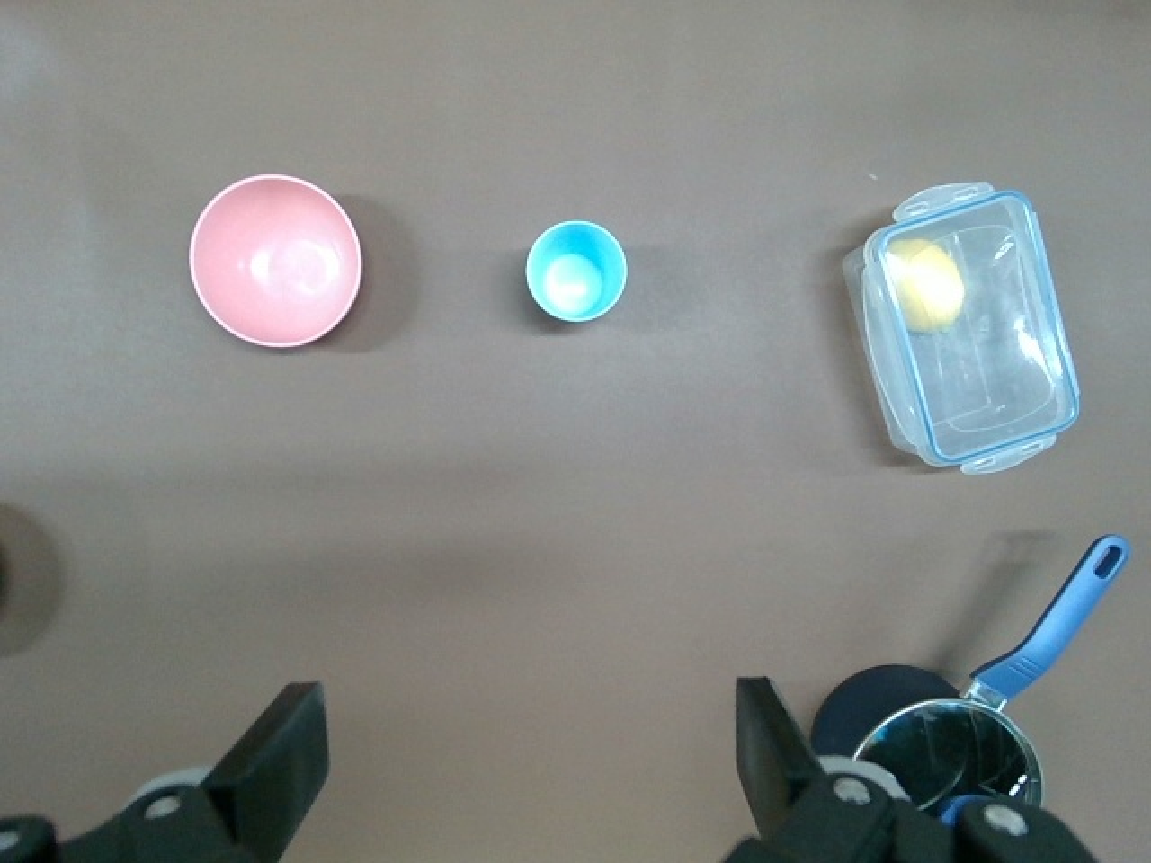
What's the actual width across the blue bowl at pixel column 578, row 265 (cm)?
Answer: 8.3 cm
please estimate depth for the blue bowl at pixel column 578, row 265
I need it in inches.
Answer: 23.6 in
